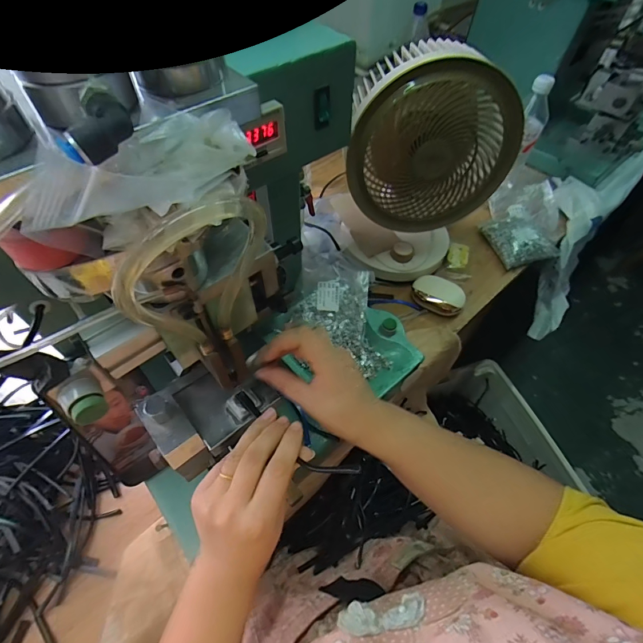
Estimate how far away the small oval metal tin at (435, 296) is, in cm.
62.6
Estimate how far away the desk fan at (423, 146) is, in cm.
55.9
